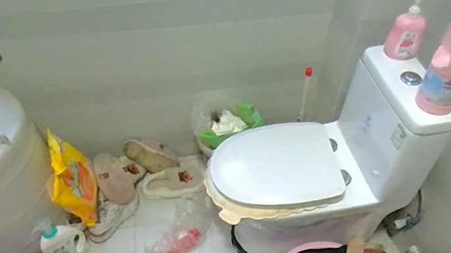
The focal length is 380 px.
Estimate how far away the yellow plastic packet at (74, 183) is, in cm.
137.4
